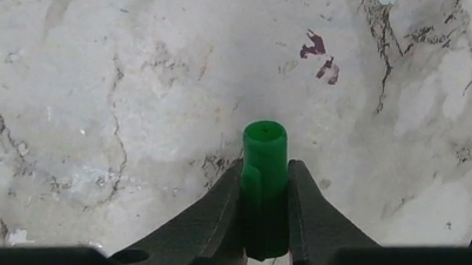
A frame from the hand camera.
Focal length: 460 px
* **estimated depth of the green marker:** 4 inches
